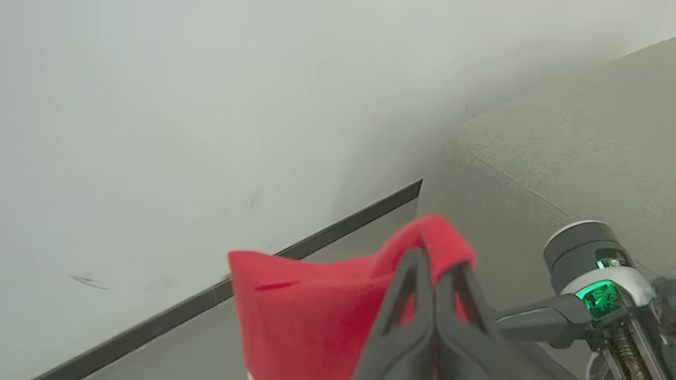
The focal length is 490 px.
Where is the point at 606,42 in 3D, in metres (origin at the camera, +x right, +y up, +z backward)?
(0.796, 0.445, -1.349)

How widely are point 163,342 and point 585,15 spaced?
1.211 m

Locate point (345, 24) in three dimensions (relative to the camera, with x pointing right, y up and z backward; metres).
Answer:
(0.012, 0.256, -0.773)

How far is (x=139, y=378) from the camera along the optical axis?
82.8 centimetres

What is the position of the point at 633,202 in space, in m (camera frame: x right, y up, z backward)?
(0.375, -0.017, -0.571)

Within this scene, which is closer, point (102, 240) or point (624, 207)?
point (624, 207)

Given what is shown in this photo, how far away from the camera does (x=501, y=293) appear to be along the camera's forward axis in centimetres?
71.7

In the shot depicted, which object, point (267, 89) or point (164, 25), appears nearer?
point (164, 25)

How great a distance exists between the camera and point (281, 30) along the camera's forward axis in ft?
2.355

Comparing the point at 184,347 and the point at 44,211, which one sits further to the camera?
the point at 184,347

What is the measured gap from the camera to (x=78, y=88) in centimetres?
61.4

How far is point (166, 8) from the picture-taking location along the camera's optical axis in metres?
0.620

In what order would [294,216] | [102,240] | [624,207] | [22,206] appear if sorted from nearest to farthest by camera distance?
[624,207]
[22,206]
[102,240]
[294,216]

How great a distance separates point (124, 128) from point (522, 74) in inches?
34.95

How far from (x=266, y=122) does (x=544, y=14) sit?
0.717 meters

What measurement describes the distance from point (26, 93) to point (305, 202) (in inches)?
18.03

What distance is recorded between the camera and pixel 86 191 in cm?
68.7

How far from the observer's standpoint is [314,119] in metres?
0.845

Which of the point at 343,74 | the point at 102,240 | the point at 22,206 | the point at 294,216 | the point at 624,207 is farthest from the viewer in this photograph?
the point at 294,216

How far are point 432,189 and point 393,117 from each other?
21.6 centimetres

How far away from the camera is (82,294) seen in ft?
2.505

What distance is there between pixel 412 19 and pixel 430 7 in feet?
0.147

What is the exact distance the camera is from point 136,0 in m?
0.597
